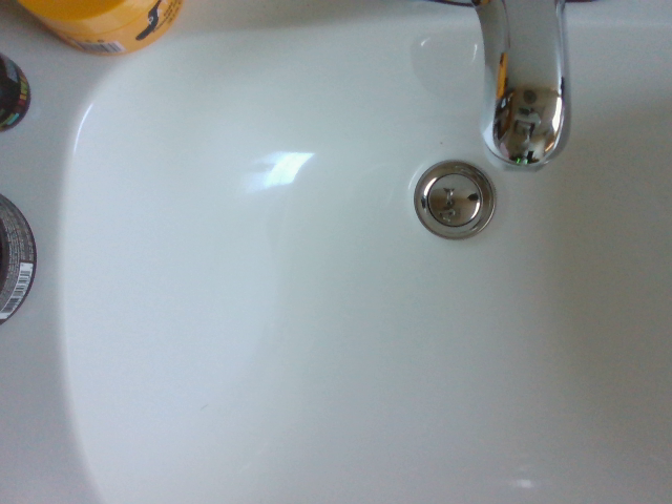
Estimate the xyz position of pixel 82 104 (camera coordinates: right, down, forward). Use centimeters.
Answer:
(-13.0, -7.2, 32.6)

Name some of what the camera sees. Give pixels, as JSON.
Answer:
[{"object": "drain", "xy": [456, 200]}, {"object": "orange tub", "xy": [106, 21]}, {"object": "faucet spout", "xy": [521, 84]}]

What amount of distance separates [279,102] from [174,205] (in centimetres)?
8.1

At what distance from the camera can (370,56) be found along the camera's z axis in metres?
0.344

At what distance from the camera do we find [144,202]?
0.346 m

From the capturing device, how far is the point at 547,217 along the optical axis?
37.8 cm

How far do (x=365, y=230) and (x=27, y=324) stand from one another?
191 millimetres

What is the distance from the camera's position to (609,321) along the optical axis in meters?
0.376

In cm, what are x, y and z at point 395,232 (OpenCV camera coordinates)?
(3.5, -0.8, 38.6)

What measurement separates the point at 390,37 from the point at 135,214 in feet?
0.544

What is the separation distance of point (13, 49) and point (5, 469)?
213 mm

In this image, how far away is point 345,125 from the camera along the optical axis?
0.368m

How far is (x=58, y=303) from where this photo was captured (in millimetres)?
329

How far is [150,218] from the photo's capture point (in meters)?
0.349

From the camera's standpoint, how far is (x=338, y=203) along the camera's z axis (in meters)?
0.381
